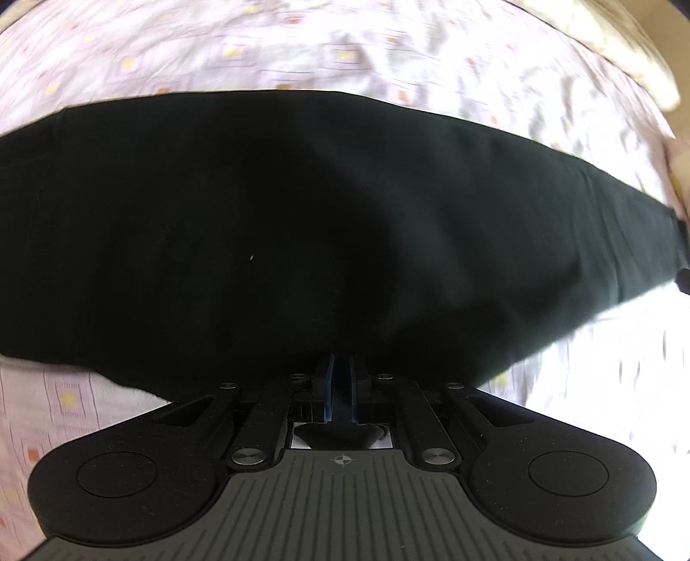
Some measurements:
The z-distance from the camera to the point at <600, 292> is 20.8 cm.
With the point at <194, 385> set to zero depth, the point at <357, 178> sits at 3.2 cm.
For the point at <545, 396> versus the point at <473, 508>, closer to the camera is the point at <473, 508>.
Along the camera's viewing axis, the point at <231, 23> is 19.4 cm out.
